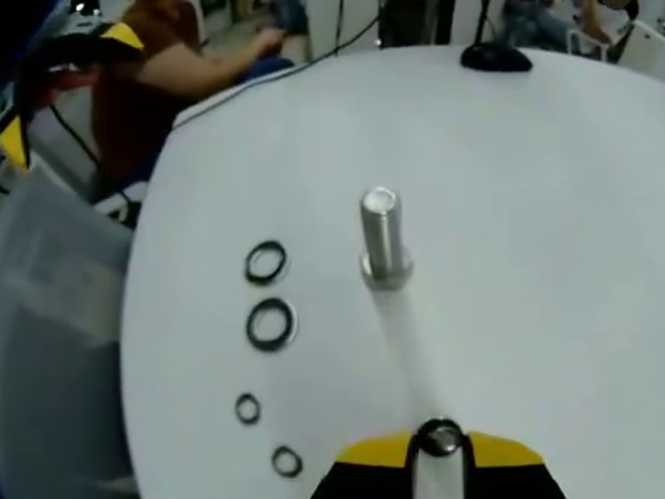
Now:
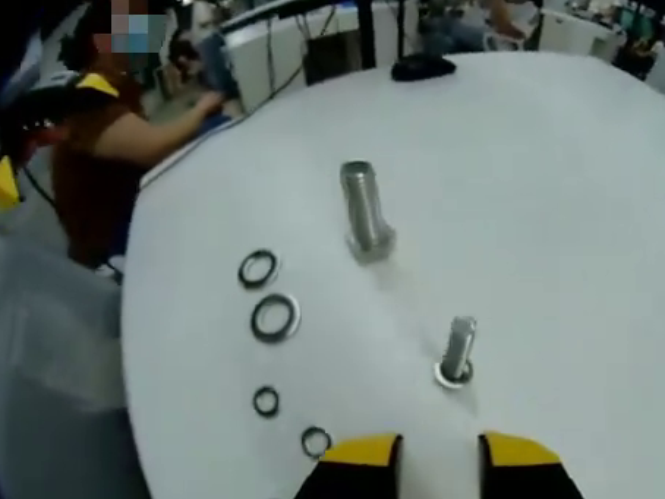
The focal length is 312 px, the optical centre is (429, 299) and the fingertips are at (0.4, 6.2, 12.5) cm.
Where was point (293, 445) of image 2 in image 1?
[266, 460]
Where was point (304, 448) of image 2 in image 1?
[274, 465]
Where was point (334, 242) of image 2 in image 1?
[350, 253]
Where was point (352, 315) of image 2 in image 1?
[349, 343]
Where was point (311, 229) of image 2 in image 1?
[329, 230]
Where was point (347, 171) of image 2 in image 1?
[371, 207]
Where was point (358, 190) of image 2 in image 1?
[379, 226]
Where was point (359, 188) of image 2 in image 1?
[381, 224]
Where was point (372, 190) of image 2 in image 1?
[395, 225]
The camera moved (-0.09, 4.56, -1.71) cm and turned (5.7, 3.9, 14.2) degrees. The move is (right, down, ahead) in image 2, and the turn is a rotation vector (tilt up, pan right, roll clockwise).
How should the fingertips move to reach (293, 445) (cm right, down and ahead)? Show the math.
In image 1: (266, 460)
Lens distortion: too large to triangulate
Depth by eye ≈ 14.2 cm
Right of the camera ≈ -7.3 cm
Down from the camera ≈ 7.8 cm
From the fingertips = (right, down, depth) - fingertips = (-7.3, 7.8, 14.2) - (0.4, 6.2, 12.5) = (-7.7, 1.6, 1.7) cm
Between the fingers? no
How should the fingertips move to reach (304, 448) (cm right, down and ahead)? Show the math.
In image 1: (274, 465)
Lens distortion: too large to triangulate
Depth by eye ≈ 14.1 cm
Right of the camera ≈ -6.6 cm
Down from the camera ≈ 7.8 cm
From the fingertips = (right, down, depth) - fingertips = (-6.6, 7.8, 14.1) - (0.4, 6.2, 12.5) = (-7.0, 1.6, 1.6) cm
Between the fingers? no
